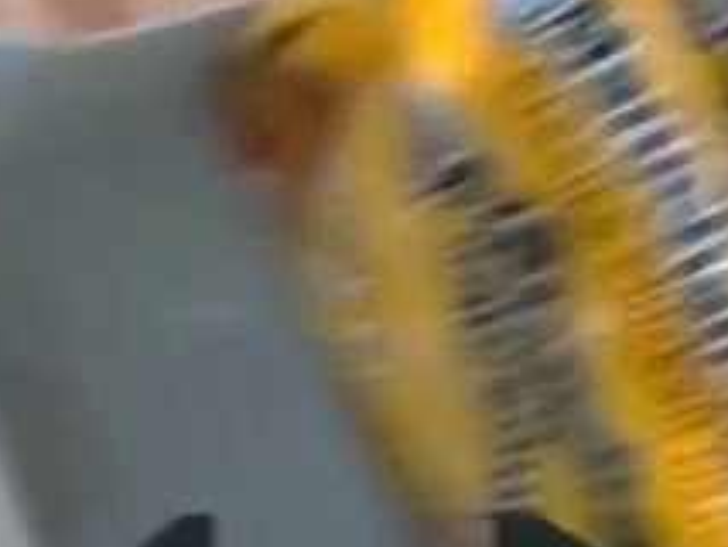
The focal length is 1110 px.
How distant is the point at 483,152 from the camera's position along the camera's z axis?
158 mm

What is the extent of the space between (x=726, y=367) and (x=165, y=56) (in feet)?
0.45

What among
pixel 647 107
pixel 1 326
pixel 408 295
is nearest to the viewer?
pixel 647 107

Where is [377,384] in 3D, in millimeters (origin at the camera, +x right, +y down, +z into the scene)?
(2, 21, 205)

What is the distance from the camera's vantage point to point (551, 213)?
0.510 ft

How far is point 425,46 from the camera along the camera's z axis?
15.2 cm

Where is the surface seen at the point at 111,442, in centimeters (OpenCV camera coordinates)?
(-5.5, 3.6, 23.4)

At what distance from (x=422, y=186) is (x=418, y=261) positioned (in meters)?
0.02

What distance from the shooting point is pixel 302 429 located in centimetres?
24.5

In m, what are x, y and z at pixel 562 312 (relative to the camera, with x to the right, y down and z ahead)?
(0.027, 0.006, 0.159)

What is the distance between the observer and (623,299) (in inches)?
6.09

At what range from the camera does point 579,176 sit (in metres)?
0.15

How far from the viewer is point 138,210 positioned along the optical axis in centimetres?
23.6

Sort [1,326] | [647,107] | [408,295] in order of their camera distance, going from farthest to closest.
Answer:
[1,326]
[408,295]
[647,107]

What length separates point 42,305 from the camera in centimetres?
23.1

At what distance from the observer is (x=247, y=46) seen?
189 millimetres

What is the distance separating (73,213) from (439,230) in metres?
0.09

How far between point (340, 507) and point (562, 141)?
0.12m

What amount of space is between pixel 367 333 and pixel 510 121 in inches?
2.28

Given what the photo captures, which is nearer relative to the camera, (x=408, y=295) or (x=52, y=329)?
(x=408, y=295)

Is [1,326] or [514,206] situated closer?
[514,206]

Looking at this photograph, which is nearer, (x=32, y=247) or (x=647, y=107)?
(x=647, y=107)

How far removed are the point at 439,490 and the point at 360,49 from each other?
8.3cm
